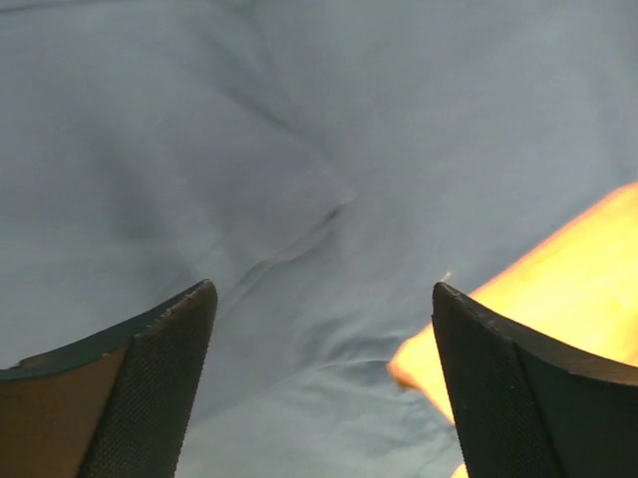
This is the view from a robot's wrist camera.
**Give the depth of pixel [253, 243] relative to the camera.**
Its depth is about 187 millimeters.

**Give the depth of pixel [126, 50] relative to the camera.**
Its depth is about 164 millimeters.

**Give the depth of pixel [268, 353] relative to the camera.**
Its depth is about 197 millimeters.

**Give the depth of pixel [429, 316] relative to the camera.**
Its depth is about 220 millimeters.

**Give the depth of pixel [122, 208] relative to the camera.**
Its depth is about 172 millimeters.

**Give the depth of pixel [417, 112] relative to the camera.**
Its depth is about 202 millimeters.

